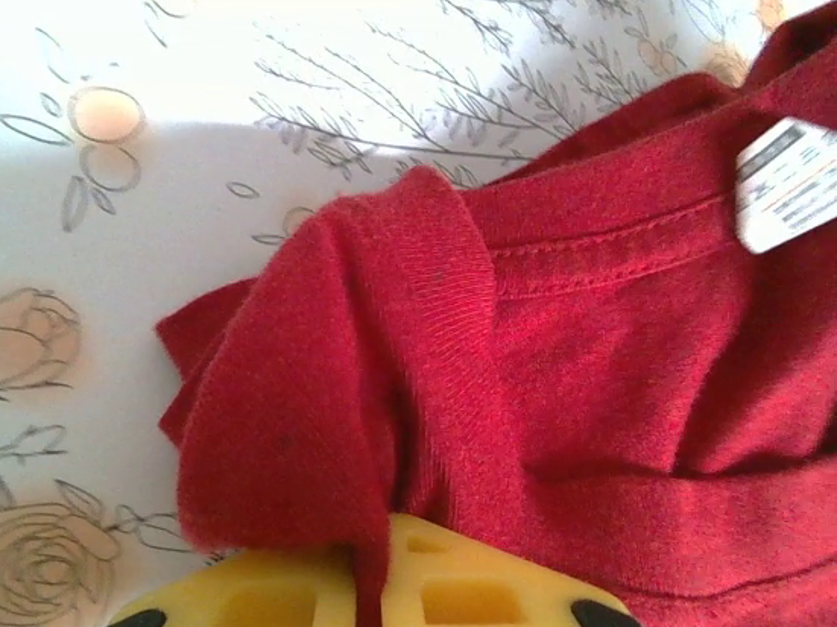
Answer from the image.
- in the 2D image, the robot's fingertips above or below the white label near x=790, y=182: below
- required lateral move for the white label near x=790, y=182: right
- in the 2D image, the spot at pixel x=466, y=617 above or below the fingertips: below
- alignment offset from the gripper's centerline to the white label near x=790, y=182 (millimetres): right by 80, then up by 48
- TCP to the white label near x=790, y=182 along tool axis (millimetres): 41
